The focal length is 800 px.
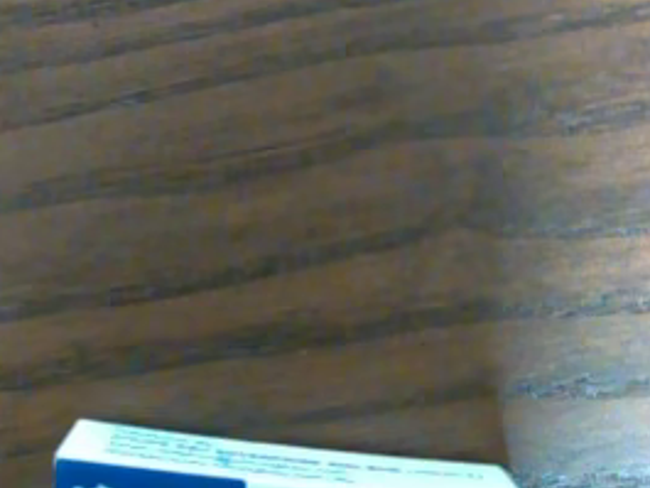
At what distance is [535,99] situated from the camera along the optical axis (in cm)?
9.7

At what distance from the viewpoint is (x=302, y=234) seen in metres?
0.096

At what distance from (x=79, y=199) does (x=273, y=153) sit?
0.078 feet

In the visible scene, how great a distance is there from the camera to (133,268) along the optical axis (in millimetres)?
94

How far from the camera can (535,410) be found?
0.102m

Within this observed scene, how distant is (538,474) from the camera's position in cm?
10.3

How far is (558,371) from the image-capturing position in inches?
3.99

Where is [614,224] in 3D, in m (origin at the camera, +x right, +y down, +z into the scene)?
(0.033, -0.002, 0.100)

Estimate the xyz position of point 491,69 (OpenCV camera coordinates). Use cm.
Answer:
(1.8, -2.0, 9.6)

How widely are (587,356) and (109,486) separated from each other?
59mm

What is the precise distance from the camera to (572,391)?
0.102 metres

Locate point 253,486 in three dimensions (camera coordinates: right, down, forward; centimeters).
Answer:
(-0.8, 2.6, 8.3)

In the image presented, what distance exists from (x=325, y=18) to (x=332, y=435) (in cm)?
5.0

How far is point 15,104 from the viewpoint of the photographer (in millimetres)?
91

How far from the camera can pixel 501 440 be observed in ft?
0.333

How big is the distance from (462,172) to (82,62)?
46 millimetres

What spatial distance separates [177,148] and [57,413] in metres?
0.036
